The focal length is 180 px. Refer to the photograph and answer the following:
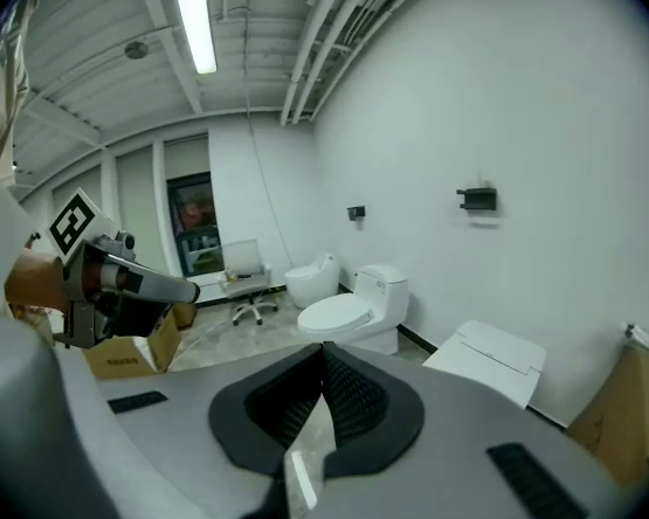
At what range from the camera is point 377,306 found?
1.093m

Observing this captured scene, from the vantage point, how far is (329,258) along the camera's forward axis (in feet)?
6.353

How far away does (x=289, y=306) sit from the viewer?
2098mm

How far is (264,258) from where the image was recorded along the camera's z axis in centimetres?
244.6

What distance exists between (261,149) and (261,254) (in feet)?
4.954

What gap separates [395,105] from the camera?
0.956m

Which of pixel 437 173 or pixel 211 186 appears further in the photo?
pixel 211 186

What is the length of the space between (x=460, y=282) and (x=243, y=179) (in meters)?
2.601

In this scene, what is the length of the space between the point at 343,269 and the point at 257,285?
1073 mm

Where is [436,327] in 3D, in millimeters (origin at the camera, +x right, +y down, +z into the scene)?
(754, 462, 1037)

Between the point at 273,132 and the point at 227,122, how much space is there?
0.689 metres

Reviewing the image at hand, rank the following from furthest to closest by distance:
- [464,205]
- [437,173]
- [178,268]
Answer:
[178,268] > [437,173] > [464,205]

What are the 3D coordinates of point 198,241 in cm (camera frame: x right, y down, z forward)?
(-178.7, -25.3, 219.2)

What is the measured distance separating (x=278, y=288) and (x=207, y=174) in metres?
1.950

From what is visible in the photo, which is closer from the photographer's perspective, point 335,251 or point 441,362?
point 441,362

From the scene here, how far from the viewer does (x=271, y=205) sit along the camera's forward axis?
2364 mm

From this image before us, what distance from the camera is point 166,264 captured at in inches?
79.36

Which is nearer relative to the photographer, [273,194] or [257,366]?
[257,366]

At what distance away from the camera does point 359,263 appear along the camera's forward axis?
1.870 meters

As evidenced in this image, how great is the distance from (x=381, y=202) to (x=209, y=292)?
8.119ft

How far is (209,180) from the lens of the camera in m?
2.118

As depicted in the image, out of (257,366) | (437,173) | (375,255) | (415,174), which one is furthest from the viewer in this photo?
(375,255)

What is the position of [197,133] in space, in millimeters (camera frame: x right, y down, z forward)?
(-1836, -1808, 1894)
